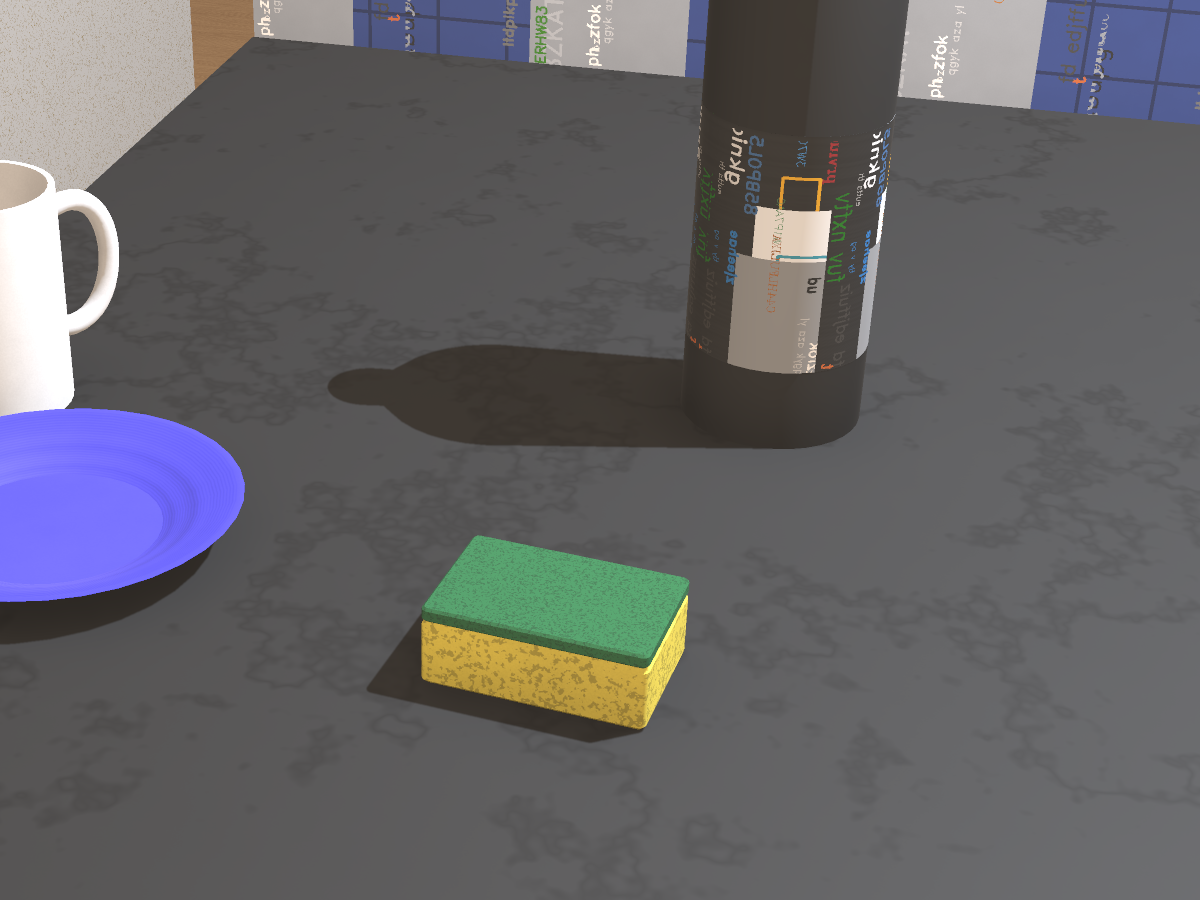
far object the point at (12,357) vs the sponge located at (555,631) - The point at (12,357).
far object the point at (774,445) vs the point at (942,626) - The point at (774,445).
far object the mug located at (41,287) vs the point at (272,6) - The point at (272,6).
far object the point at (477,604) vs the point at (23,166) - The point at (23,166).
